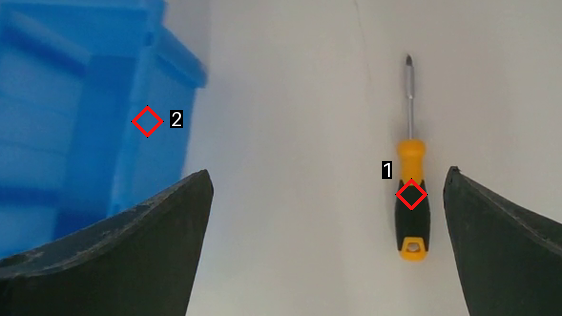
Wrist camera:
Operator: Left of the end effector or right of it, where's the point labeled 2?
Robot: Left
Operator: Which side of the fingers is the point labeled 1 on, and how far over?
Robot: Right by 0.073 metres
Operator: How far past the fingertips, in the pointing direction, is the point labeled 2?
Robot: 0.136 metres
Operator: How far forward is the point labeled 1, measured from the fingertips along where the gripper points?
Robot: 0.107 metres
